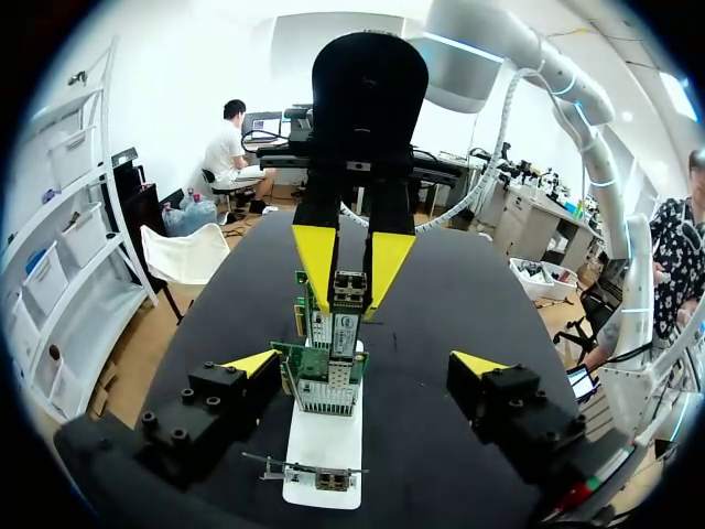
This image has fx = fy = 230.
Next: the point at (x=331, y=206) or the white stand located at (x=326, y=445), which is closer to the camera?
the point at (x=331, y=206)
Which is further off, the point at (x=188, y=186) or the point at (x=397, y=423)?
the point at (x=188, y=186)
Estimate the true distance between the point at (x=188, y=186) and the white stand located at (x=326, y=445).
approx. 268.3 centimetres
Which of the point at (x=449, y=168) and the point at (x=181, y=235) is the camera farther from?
the point at (x=181, y=235)
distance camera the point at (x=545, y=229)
approx. 150.0 centimetres
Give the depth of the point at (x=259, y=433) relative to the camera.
approx. 19.6 centimetres
